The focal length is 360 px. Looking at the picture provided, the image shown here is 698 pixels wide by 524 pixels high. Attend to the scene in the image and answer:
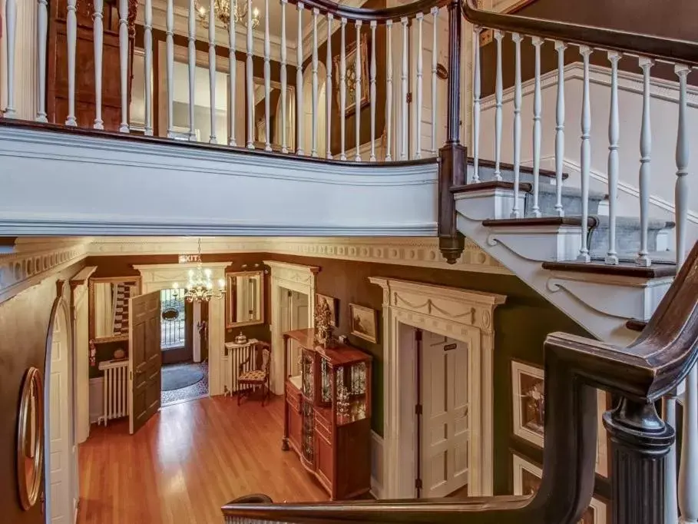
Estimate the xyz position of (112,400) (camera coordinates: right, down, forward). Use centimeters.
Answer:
(-349, 204, 538)

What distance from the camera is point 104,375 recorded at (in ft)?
17.6

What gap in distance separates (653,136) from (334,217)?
195cm

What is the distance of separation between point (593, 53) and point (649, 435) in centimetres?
305

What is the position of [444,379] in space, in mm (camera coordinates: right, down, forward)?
(990, 1215, 3762)

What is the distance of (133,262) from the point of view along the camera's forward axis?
539 centimetres

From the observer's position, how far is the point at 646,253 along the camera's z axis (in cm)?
114

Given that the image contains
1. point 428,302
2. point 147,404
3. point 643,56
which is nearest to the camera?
point 643,56

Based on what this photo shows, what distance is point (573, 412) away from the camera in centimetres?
43

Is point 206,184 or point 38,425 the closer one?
point 206,184

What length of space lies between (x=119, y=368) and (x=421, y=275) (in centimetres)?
485

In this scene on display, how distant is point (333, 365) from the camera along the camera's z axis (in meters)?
3.71

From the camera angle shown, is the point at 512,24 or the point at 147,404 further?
the point at 147,404

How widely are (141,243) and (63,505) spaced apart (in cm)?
330

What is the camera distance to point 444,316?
2.96m

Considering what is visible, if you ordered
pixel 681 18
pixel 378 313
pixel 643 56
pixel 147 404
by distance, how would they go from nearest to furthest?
pixel 643 56 < pixel 681 18 < pixel 378 313 < pixel 147 404

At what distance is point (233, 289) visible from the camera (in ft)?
20.5

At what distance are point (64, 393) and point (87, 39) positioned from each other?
9.50ft

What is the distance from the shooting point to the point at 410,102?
11.2 ft

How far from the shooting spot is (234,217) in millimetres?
1521

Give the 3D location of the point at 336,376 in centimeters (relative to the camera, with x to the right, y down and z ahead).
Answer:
(-12, 116, 371)

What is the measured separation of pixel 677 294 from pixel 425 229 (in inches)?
51.4

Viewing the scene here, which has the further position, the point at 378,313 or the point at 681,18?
the point at 378,313
